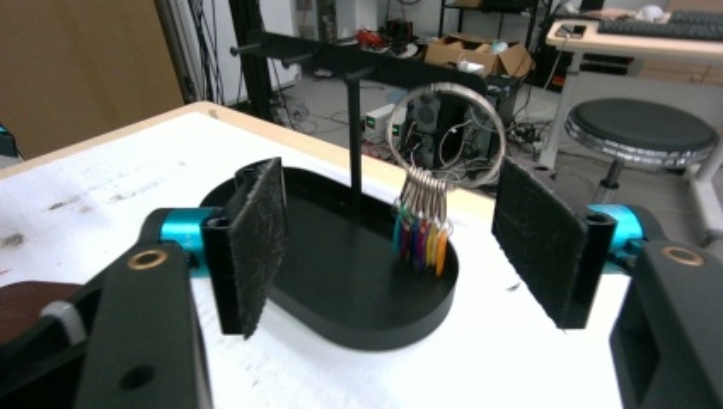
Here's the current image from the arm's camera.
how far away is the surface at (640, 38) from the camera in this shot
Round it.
Depth: 1.1 m.
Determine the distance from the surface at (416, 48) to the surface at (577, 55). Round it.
Somewhere around 1.7 m.
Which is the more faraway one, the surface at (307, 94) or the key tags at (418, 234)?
My answer is the surface at (307, 94).
